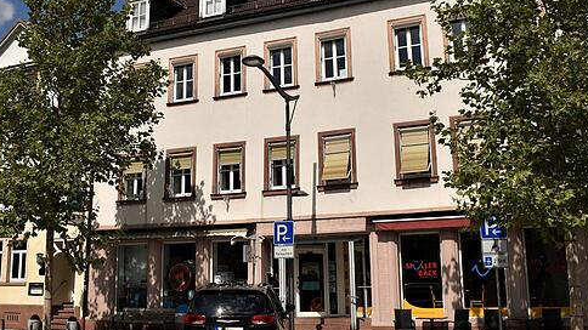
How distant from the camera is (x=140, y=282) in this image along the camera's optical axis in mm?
24423

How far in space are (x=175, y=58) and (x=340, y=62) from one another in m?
6.29

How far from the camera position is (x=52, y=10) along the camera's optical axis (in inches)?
746

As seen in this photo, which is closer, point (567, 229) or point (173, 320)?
point (567, 229)

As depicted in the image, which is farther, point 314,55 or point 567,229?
point 314,55

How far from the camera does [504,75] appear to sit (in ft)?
49.2

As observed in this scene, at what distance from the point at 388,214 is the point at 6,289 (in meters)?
14.9

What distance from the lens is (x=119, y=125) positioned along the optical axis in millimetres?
19184

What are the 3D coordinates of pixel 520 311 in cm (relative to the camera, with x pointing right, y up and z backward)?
(592, -383, -1941)

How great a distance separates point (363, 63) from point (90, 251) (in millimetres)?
11004

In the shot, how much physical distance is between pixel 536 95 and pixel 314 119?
9573 millimetres

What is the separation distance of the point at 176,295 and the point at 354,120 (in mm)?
8282

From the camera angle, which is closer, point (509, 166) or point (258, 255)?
point (509, 166)

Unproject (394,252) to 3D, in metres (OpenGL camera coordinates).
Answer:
(2.86, -2.52, -20.85)

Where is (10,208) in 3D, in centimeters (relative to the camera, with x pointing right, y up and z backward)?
(-792, -122, -1934)

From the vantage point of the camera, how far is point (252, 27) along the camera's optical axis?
950 inches

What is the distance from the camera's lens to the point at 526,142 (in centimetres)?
1386

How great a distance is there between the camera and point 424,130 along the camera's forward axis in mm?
21150

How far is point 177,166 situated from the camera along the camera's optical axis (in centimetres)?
2336

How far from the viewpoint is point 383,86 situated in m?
21.9

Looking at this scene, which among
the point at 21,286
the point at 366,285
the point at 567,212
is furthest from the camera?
the point at 21,286

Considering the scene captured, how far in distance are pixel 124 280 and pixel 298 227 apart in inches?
270

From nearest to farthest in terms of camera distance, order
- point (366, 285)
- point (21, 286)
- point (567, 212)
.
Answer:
1. point (567, 212)
2. point (366, 285)
3. point (21, 286)
